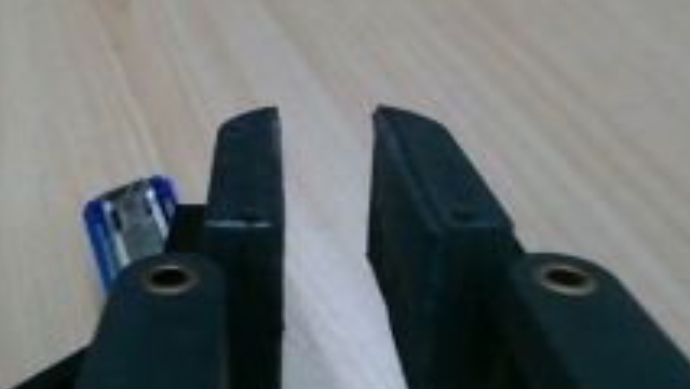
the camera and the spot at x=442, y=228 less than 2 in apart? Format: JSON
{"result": false}
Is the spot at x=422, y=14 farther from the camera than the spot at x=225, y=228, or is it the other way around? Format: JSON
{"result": "spot at x=422, y=14"}
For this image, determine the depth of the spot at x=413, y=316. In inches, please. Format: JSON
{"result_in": 3.3}
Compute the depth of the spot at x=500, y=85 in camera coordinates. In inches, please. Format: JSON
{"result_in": 10.0}
